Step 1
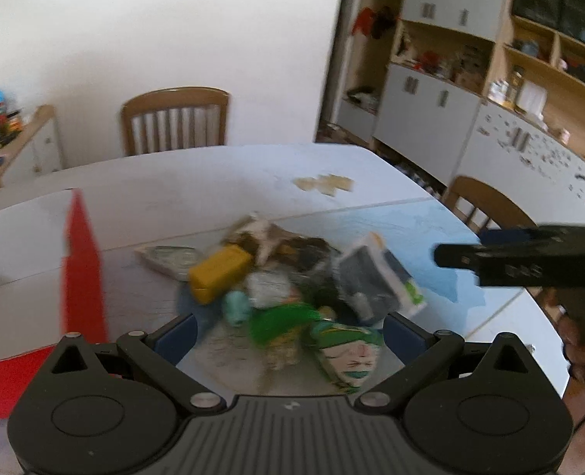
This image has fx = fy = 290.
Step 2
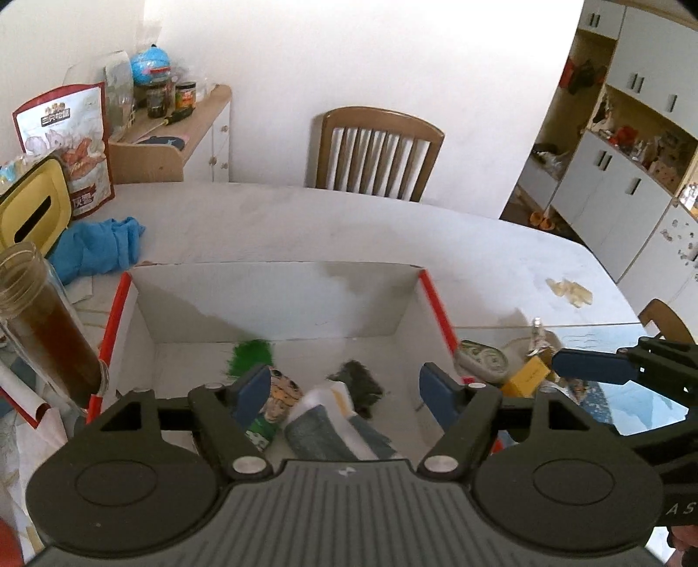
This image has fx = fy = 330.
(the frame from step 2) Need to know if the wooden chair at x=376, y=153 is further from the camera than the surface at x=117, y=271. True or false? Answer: true
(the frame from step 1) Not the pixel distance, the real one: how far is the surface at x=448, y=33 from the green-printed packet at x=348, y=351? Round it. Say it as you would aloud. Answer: two hundred sixty-two centimetres
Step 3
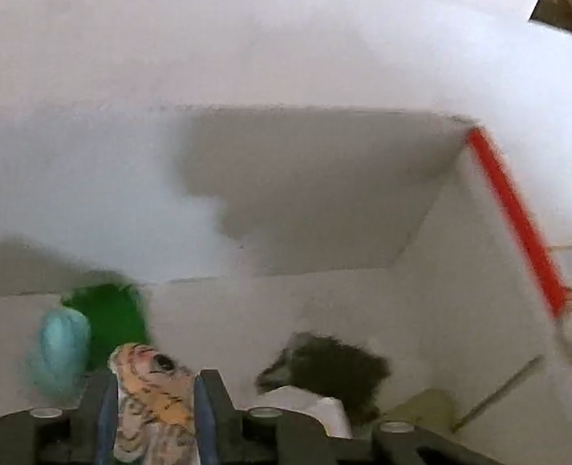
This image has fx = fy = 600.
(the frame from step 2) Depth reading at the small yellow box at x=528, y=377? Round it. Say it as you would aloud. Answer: thirty-three centimetres
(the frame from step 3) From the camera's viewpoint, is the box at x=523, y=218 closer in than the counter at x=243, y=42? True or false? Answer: true
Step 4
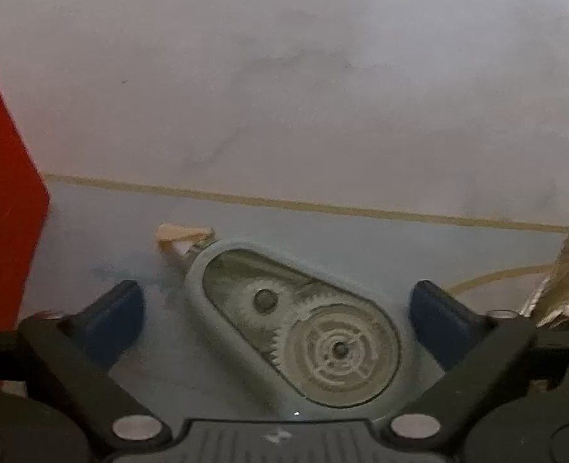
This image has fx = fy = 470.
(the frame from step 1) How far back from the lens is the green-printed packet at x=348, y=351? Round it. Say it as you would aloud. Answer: twenty-four centimetres
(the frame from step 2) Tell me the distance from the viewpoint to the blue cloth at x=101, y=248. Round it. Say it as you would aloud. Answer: thirty-four centimetres
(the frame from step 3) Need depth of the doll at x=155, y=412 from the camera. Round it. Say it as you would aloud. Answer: twenty-two centimetres
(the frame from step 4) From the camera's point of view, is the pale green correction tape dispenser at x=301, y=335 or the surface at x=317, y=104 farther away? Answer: the surface at x=317, y=104
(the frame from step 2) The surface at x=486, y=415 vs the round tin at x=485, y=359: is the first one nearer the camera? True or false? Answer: true
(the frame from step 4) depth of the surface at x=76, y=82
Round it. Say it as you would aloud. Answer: twenty-two centimetres
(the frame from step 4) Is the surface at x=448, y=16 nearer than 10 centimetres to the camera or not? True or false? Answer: false
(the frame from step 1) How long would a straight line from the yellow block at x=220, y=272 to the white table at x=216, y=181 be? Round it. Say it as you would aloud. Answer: twenty-six centimetres
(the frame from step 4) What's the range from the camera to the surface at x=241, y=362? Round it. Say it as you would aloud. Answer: fourteen centimetres
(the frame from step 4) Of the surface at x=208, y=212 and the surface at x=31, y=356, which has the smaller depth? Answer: the surface at x=31, y=356
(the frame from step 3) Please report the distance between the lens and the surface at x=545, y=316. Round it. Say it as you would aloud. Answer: twenty-two centimetres
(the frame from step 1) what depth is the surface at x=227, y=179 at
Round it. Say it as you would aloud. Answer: fifty-two centimetres
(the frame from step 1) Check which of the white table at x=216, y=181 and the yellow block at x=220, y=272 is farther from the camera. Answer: the white table
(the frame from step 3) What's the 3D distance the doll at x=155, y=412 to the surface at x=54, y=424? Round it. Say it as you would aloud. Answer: thirteen centimetres
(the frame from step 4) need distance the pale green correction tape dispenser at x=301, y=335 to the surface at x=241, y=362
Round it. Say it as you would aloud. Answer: two centimetres
